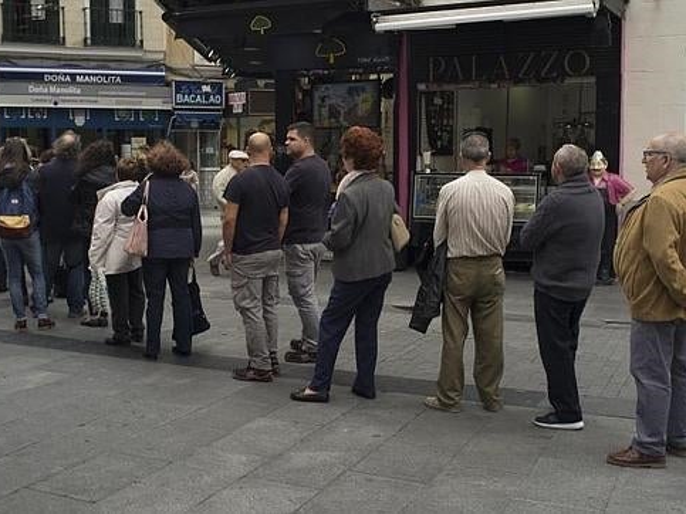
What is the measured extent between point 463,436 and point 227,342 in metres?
3.09

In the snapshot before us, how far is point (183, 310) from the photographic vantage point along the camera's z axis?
7305 millimetres

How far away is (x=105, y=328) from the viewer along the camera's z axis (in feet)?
28.3

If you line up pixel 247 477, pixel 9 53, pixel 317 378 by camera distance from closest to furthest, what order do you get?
pixel 247 477, pixel 317 378, pixel 9 53

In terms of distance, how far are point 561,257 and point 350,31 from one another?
8.15 m

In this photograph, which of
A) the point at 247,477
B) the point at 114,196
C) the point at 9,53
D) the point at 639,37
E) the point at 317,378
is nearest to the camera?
the point at 247,477

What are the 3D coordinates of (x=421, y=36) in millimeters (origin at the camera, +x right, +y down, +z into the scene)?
(1048, -2968, 12547)

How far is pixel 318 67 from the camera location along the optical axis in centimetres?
1315

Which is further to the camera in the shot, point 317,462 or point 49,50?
point 49,50

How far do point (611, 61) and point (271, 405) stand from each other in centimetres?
752

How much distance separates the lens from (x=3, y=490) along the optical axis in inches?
175

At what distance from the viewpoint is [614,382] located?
6776mm

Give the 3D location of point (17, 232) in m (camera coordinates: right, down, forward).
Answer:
(-2.97, -0.23, 8.37)

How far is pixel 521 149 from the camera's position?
13424 mm

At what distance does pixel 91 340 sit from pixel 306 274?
7.39ft

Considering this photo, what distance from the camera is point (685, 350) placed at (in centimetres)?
502

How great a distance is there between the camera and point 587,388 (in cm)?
662

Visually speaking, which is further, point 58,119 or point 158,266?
point 58,119

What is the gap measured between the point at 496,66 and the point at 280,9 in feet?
9.53

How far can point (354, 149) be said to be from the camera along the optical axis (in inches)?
238

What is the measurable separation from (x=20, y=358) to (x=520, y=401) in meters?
3.90

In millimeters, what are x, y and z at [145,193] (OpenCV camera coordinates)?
(-1527, -489, 7133)
